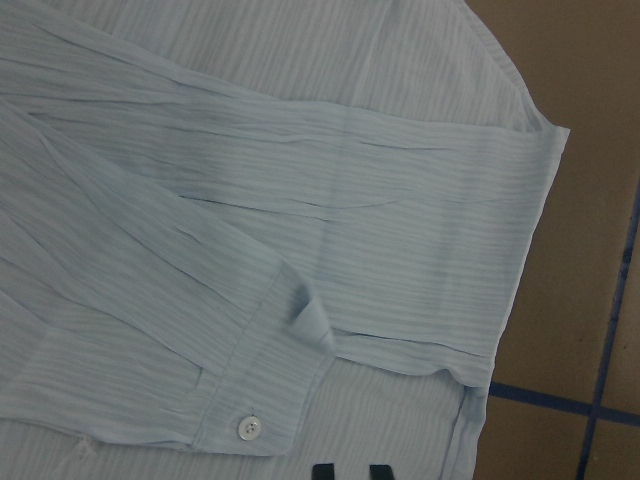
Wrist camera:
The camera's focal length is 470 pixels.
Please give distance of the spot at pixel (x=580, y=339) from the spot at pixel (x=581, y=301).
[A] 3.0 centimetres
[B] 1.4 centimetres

[A] 3.0 centimetres

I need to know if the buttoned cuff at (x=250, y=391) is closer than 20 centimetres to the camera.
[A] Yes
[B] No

[B] No

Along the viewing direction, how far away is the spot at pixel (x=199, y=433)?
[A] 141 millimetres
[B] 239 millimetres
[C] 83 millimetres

[B] 239 millimetres

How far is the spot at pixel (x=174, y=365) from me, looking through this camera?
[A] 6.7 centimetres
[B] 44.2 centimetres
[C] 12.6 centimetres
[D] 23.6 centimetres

[D] 23.6 centimetres

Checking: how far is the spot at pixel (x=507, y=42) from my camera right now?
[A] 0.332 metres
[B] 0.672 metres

[A] 0.332 metres

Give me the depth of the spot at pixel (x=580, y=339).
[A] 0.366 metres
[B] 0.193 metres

[A] 0.366 metres

